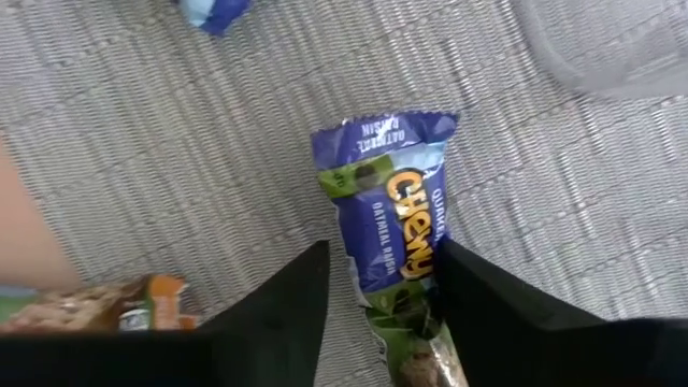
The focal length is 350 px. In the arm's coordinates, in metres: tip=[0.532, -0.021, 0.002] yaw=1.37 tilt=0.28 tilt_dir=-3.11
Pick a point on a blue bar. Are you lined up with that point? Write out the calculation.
Blue bar: pixel (392, 232)
Spot straight below the gripper: (383, 253)
Gap right in the image ~ 0.002 m
Gap up in the image ~ 0.012 m
Image right, in the arm's axes = (cos(yaw), sin(yaw)) = (cos(1.37), sin(1.37)) = (0.199, 0.980)
Image up, in the arm's axes = (-sin(yaw), cos(yaw)) = (-0.980, 0.199)
Move = gap right * image right + gap up * image up = 0.002 * (0.199, 0.980) + 0.012 * (-0.980, 0.199) = (-0.011, 0.004) m
Target = tip + move = (0.532, -0.021) + (-0.011, 0.004) = (0.521, -0.017) m
Length of the move = sqrt((-0.011)**2 + 0.004**2) = 0.012 m
Lined up (within 0.02 m)? 0.012 < 0.02, so yes
